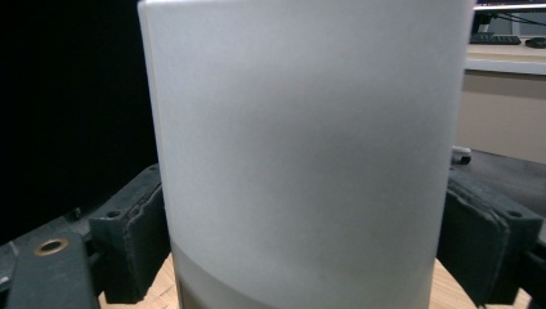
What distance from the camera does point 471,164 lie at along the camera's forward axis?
1.68 meters

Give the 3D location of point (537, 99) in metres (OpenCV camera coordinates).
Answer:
(1.006, -0.206, 1.056)

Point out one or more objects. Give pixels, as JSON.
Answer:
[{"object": "top cup", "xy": [309, 143]}]

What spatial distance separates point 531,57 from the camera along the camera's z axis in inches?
41.83

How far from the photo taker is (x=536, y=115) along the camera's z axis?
107.5 cm

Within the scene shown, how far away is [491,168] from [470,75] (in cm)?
78.0

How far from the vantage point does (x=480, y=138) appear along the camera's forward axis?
1231 mm

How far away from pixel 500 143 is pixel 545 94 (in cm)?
23.9

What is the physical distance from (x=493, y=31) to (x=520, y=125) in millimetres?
700

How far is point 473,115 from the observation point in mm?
1211

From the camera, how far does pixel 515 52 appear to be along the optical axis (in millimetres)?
1135

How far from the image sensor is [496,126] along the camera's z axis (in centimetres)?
117.5

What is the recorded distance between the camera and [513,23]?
1.44m

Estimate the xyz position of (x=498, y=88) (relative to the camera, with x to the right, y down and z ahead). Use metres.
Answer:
(0.909, -0.265, 1.114)
